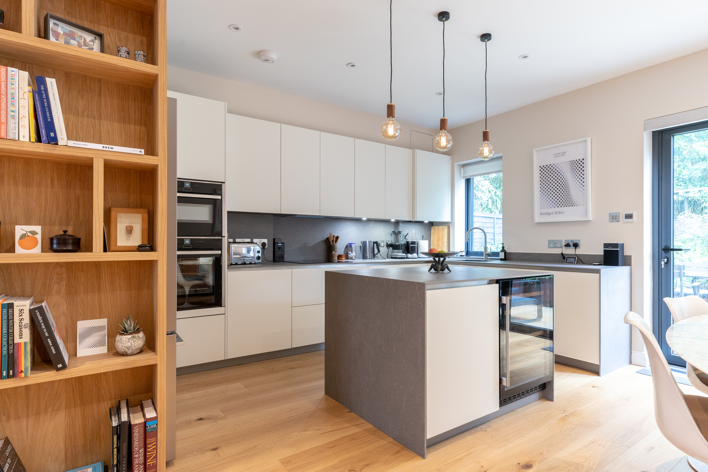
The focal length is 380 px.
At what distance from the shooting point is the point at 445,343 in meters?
1.97

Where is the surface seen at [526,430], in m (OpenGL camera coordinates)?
(1.00, -1.12, -2.21)

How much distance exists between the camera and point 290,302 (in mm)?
3582

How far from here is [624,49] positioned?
305 cm

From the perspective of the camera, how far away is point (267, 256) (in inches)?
158

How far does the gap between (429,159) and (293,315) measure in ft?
9.01

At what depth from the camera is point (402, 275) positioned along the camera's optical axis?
2356 mm

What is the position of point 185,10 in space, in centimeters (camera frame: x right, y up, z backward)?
(-117, 156, -262)

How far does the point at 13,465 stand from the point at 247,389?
1.48m

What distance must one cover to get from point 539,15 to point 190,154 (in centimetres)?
281

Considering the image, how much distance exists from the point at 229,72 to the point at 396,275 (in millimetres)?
2655

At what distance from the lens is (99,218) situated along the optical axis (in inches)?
57.8

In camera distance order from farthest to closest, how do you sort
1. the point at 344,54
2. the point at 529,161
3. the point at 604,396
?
1. the point at 529,161
2. the point at 344,54
3. the point at 604,396

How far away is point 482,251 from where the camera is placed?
501 centimetres

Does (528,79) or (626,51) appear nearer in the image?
(626,51)

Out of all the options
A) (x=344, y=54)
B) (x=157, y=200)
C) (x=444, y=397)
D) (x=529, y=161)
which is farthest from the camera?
(x=529, y=161)

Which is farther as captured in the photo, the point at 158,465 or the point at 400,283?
the point at 400,283

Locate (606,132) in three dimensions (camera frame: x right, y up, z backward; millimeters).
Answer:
(2399, 987, -3623)

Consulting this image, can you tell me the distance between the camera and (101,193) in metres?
1.47

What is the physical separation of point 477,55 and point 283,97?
2036 millimetres

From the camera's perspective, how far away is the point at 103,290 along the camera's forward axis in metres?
1.68

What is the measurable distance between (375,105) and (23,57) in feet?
11.5

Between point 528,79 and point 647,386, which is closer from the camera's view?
point 647,386
